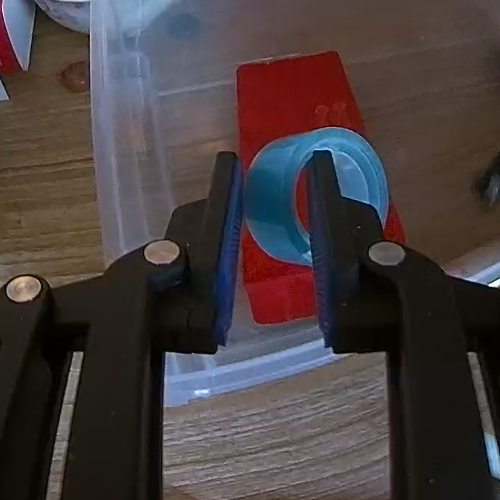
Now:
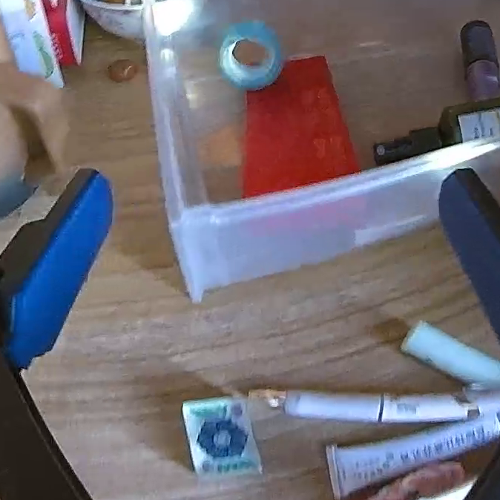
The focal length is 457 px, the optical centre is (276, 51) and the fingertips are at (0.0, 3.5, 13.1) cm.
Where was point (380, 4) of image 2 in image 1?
out of view
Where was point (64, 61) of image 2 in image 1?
[5, 68]
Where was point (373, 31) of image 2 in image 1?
[397, 22]
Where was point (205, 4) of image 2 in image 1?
out of view
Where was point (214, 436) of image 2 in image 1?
out of view
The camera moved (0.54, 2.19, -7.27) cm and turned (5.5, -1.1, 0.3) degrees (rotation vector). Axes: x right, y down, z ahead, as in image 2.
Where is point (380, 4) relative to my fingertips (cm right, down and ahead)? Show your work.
In image 1: out of view, so can't triangulate
Depth ≈ 31.2 cm
Right of the camera = (x − centre x) × depth / focal length = (380 − 276) × 31.2 / 457 = 7.1 cm
Down from the camera = (y − centre y) × depth / focal length = (4 − 51) × 31.2 / 457 = -3.2 cm
From the fingertips = (right, down, depth) − fingertips = (7.1, -3.2, 31.2) − (0.0, 3.5, 13.1) = (7.1, -6.7, 18.1) cm
Is that point where the fingertips would close? no
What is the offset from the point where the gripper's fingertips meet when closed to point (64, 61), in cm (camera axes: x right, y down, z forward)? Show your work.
In image 1: (5, 68)
Lens distortion: large, but it mostly cancels out here
Corrected for the turn = (5, 68) rotated by (-5.5, 1.1, -0.3) degrees = (15, 113)
Parallax in y = 113 − 61 = 52 px
Pixels from centre = 113 − 51 = 62 px
Depth = (focal length × move down − pixels from centre × move ahead) / parallax = (457 × 2.19 − 62 × (-7.27)) / 52 = (1000.83 − (-450.74)) / 52 = 1451.57 / 52 = 27.9 cm
Right of the camera ≈ -14.0 cm
Down from the camera ≈ 0.6 cm
From the fingertips = (right, down, depth) − fingertips = (-14.0, 0.6, 27.9) − (0.0, 3.5, 13.1) = (-14.0, -2.9, 14.8) cm
Is that point where the fingertips would close? no
